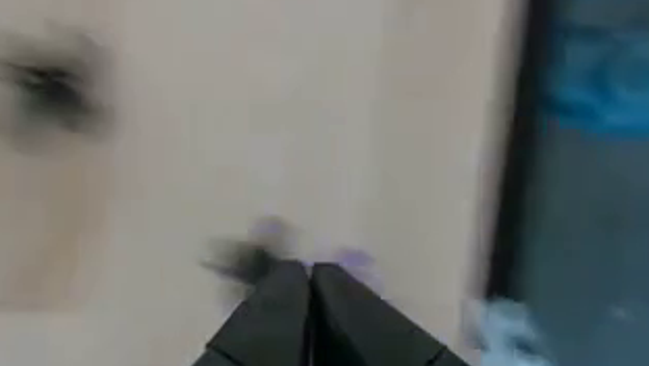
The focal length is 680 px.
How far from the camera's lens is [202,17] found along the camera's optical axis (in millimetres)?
191

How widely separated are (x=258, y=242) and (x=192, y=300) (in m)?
0.03

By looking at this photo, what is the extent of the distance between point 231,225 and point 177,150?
0.095 feet

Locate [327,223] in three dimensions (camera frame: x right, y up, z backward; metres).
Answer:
(0.000, -0.013, -0.221)

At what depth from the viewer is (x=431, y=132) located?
23.7cm

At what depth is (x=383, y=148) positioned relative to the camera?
228 mm

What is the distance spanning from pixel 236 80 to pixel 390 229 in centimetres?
7.6

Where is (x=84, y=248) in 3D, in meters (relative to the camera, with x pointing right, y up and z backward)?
(-0.067, -0.018, -0.182)

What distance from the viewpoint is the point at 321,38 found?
211 millimetres

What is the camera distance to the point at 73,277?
181 mm

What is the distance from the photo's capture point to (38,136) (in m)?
0.17

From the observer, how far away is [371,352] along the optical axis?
0.07 meters

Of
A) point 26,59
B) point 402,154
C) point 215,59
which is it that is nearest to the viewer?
point 26,59

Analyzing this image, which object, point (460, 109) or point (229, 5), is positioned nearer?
point (229, 5)

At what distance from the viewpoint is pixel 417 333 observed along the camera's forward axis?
0.262 feet

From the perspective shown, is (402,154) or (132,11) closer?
(132,11)

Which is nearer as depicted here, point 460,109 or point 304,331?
point 304,331

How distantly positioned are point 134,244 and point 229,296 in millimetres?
35

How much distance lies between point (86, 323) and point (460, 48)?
6.01 inches

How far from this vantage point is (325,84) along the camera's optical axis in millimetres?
214

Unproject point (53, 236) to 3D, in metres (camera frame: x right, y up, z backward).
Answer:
(-0.074, -0.014, -0.177)

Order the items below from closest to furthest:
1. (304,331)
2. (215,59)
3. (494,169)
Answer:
(304,331)
(215,59)
(494,169)

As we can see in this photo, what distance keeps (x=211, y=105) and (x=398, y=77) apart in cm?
6.7
